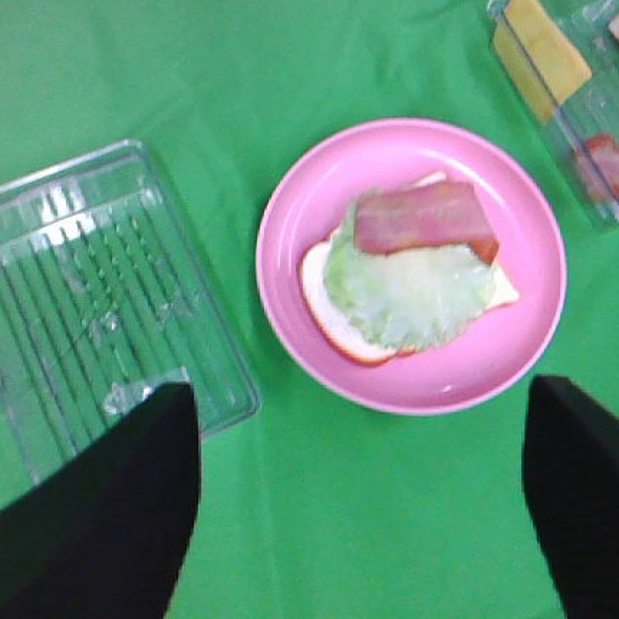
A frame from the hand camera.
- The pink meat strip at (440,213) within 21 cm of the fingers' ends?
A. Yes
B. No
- B
